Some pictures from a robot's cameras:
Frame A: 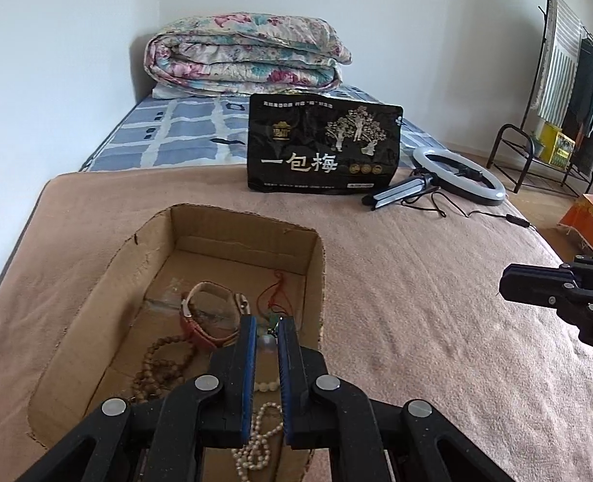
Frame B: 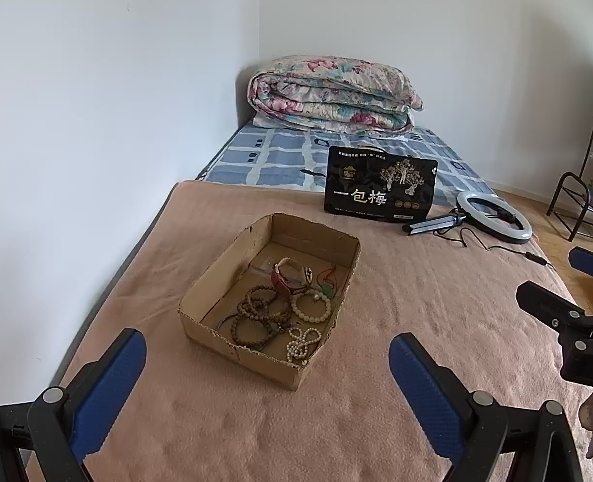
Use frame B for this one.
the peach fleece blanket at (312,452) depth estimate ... 0.262m
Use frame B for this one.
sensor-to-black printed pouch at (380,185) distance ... 0.601m
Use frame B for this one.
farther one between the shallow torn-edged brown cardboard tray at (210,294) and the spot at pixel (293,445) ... The shallow torn-edged brown cardboard tray at (210,294)
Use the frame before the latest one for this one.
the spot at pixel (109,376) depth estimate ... 0.193m
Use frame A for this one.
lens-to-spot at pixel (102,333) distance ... 0.198m
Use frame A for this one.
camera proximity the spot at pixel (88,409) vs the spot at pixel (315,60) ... The spot at pixel (88,409)
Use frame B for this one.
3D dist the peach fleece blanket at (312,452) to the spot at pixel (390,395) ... 0.119m
